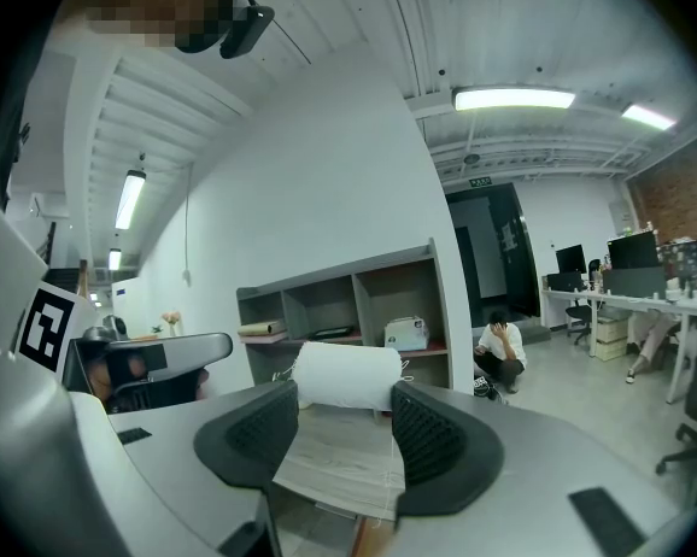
How far into the scene is pixel (310, 406), counting from the camera?
Options: 0.69 m | 0.98 m
0.69 m
How far does the camera sit from pixel (485, 346)?
Options: 0.74 m | 1.48 m | 0.37 m
1.48 m
Estimate how far from the lens pixel (425, 233) is.
Options: 0.19 m | 0.58 m | 0.33 m
0.58 m
Say the depth of pixel (505, 257).
Options: 5.03 m | 2.77 m
2.77 m
Checking: how far is pixel (210, 156) from my camera right now?
Options: 1.23 m | 2.64 m | 0.84 m | 1.80 m
1.23 m
Check which of pixel (304, 261) and pixel (464, 191) is farther from the camera.
Options: pixel (304, 261) | pixel (464, 191)
pixel (464, 191)
How far apart are pixel (210, 156) and pixel (425, 233) in real space, point to point?
Options: 1.86 m | 1.28 m | 2.70 m | 3.91 m
1.86 m
